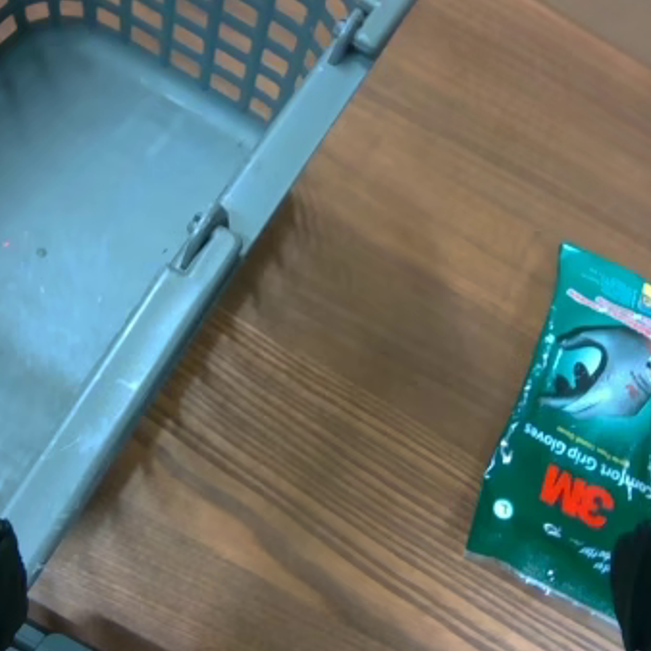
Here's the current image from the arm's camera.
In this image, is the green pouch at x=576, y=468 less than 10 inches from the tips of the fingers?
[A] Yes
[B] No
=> B
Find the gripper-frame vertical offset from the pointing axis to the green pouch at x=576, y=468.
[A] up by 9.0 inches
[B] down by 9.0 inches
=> B
